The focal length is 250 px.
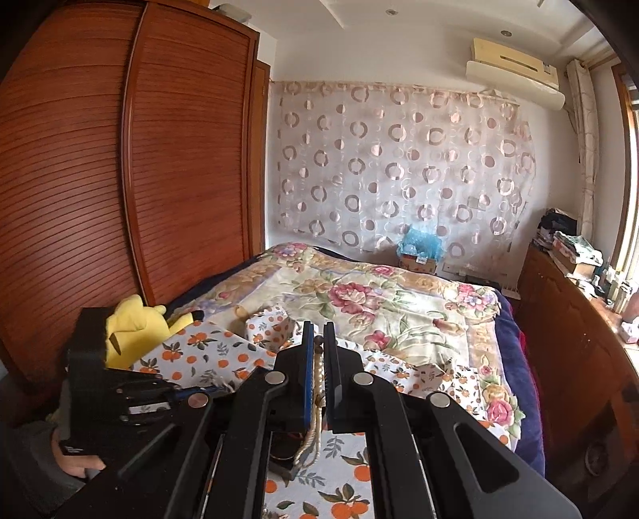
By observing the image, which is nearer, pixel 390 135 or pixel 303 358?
pixel 303 358

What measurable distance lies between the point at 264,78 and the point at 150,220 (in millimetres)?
1791

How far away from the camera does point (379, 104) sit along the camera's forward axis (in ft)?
5.238

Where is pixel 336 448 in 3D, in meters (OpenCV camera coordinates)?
(0.026, 0.250, 0.275)

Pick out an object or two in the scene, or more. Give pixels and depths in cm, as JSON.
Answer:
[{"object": "yellow plush toy", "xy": [135, 331], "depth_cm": 57.1}]

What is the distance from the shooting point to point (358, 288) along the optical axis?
4.056 feet

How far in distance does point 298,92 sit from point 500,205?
1.946 meters

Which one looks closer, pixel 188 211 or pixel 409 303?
pixel 188 211

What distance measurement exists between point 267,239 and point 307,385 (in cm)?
248.8

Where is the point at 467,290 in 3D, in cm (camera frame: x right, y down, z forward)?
(83.9, 11.6, 119.7)

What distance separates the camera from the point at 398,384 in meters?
0.664

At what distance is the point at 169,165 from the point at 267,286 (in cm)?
70.8

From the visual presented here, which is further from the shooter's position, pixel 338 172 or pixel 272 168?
pixel 272 168

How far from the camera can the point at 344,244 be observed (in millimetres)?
2206

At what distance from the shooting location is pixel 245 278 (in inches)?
45.08

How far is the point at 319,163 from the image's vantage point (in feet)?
6.539

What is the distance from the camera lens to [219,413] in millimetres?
64

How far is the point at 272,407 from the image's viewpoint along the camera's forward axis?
0.069 metres
